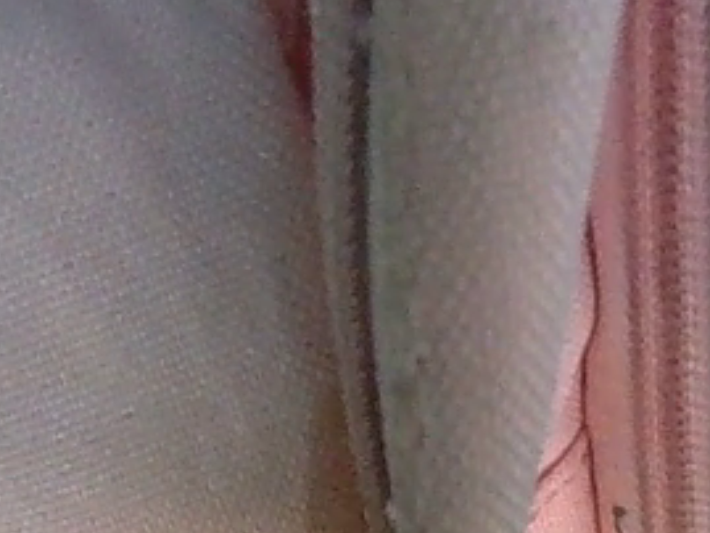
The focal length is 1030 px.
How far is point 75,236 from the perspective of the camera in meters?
0.087

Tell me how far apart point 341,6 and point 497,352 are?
0.083 feet

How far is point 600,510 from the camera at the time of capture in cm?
11.4

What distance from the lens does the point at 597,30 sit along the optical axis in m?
0.065

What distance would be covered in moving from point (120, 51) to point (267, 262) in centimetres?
2.1

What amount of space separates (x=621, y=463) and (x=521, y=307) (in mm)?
49

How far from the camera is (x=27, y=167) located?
3.42 inches

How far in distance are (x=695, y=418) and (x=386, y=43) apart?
0.192 feet

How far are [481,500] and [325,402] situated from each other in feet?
0.070

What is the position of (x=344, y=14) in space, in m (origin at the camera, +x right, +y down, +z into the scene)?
(-0.001, -0.017, 0.068)

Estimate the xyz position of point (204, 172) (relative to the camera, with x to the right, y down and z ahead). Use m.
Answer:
(-0.012, -0.008, 0.087)

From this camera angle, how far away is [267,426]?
0.087 meters

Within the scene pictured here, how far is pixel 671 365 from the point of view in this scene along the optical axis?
0.103m

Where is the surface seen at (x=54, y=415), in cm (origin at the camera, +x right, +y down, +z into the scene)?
(-2.6, 1.3, 9.0)

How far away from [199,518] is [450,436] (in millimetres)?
30

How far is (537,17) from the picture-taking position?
6.3 centimetres

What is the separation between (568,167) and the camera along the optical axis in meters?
0.067

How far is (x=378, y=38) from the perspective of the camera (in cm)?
6.6
